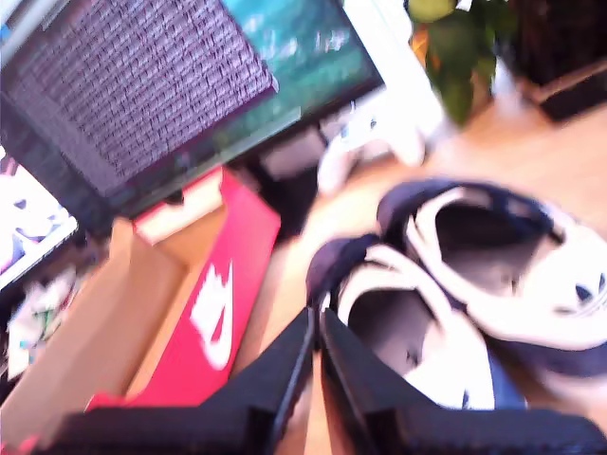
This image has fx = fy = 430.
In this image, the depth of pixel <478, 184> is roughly twenty-seven centimetres.
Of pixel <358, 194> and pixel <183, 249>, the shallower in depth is pixel <358, 194>.
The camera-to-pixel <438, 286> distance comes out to twenty-six centimetres.
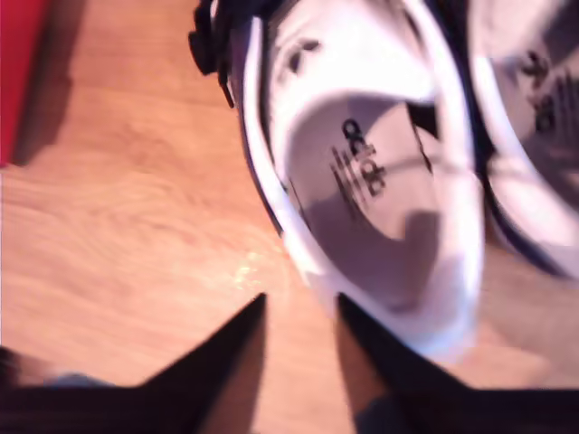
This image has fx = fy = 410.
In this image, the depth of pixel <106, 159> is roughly twenty-six centimetres.
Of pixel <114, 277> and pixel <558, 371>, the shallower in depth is pixel <558, 371>.
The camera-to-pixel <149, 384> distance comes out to eight centimetres.
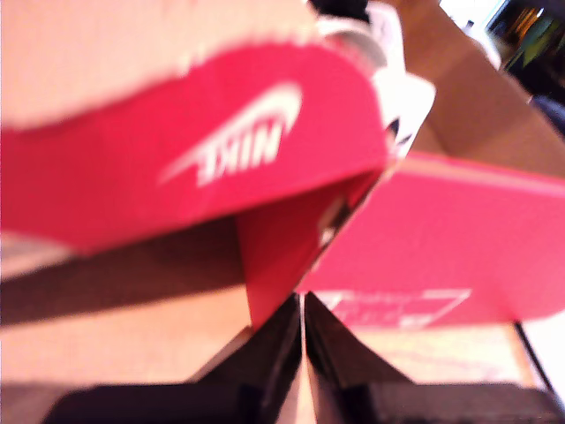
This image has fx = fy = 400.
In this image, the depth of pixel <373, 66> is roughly twenty-three centimetres.
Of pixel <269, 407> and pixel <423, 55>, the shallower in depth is pixel <269, 407>.
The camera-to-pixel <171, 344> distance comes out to seventeen centimetres.
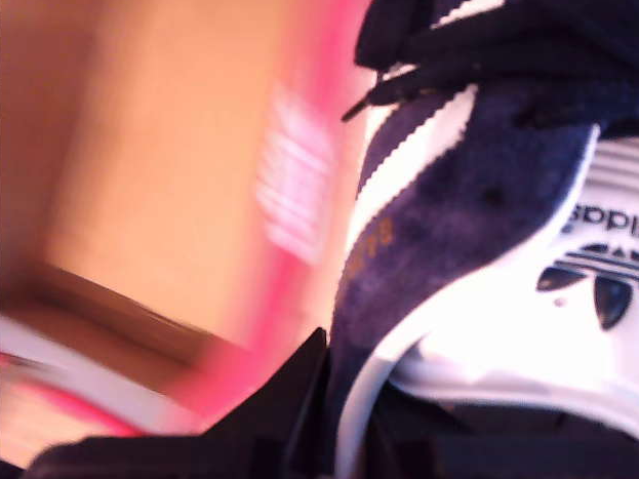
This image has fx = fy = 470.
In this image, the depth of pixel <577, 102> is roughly seven centimetres.
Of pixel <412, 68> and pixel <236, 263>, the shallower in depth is pixel <412, 68>.
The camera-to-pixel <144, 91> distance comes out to thirty-eight centimetres.
